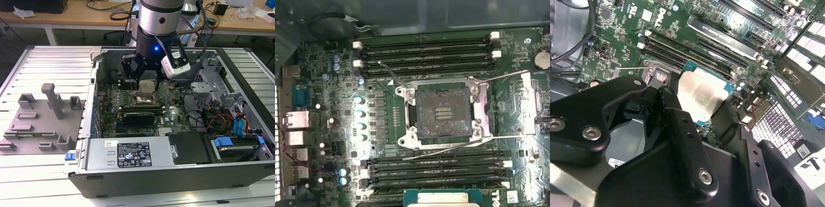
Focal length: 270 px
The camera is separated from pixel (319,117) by 30 cm.
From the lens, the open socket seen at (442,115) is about 29 cm away.
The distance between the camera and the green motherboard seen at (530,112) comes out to 29 cm.
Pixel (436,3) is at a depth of 25 cm.
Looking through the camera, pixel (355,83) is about 31 cm away.
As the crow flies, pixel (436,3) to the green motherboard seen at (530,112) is 15 cm.
